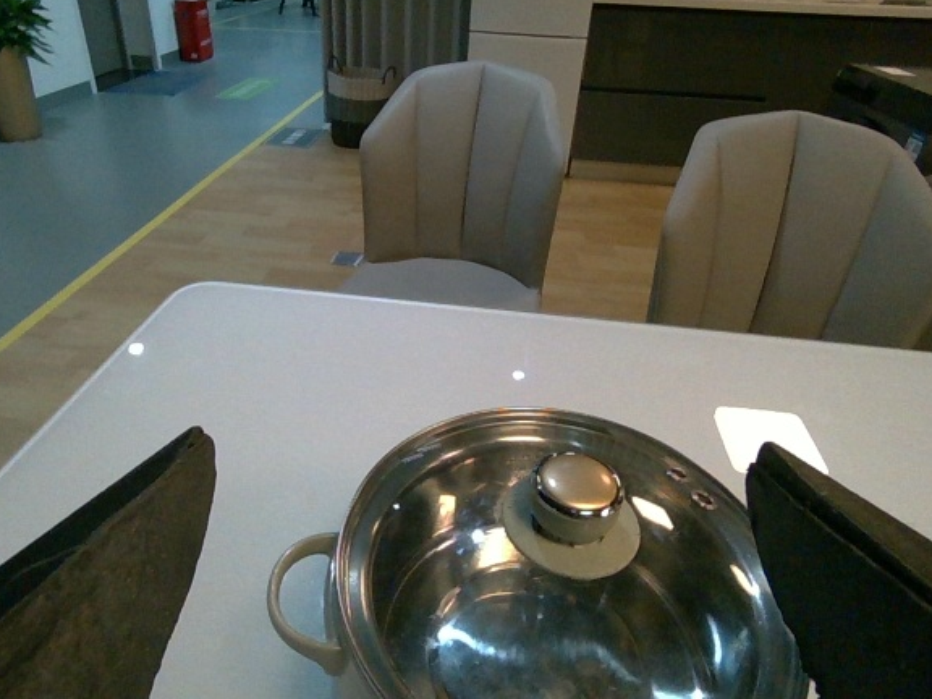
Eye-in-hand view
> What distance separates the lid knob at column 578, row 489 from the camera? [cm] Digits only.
32
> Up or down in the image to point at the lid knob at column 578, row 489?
down
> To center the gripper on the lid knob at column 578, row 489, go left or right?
right
